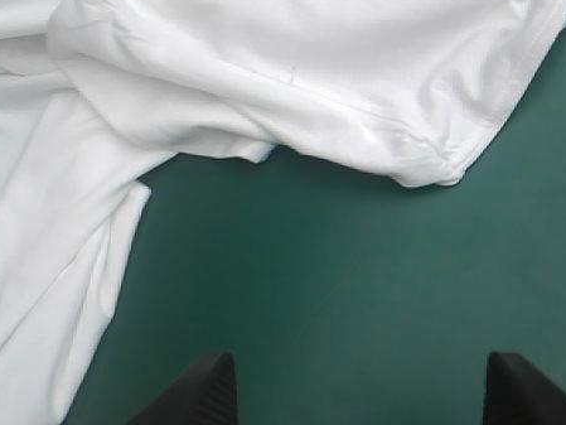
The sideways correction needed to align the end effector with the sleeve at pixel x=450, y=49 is 53 mm right.
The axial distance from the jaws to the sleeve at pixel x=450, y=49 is 253 mm.
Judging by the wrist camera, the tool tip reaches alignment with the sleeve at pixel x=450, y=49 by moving up.
